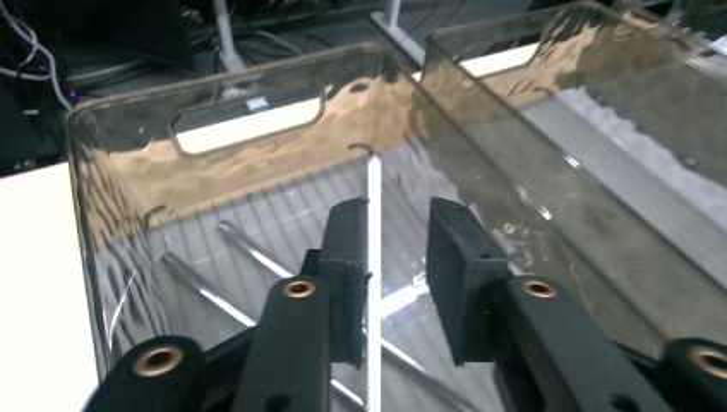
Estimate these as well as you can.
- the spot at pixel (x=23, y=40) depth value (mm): 1078
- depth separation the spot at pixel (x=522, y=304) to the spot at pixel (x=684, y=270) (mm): 72
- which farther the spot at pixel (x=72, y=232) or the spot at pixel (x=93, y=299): spot at pixel (x=72, y=232)
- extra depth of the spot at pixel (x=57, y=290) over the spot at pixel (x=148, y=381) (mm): 134
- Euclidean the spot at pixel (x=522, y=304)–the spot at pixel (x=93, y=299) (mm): 116
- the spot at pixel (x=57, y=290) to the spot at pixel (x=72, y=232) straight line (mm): 37
